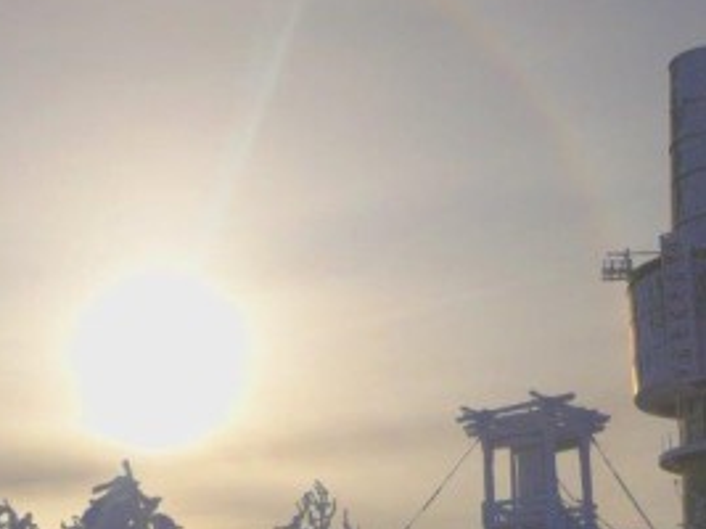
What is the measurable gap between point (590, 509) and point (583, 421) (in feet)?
11.4

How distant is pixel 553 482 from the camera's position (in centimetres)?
4593

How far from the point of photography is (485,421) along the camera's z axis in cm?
4788

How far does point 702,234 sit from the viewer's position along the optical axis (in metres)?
51.2

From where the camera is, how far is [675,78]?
55145mm

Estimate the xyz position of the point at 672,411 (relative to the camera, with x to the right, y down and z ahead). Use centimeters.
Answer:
(1437, 665, 5218)

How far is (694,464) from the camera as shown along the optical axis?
1951 inches

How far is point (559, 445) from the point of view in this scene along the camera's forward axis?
48409 mm

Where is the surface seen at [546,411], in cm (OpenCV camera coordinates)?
(779, 599, 4667)

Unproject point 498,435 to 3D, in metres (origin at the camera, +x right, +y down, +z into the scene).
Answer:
(6.03, 7.14, 47.85)

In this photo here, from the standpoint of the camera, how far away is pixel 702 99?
5372cm

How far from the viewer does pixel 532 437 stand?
157ft

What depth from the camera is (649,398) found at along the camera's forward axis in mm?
51616
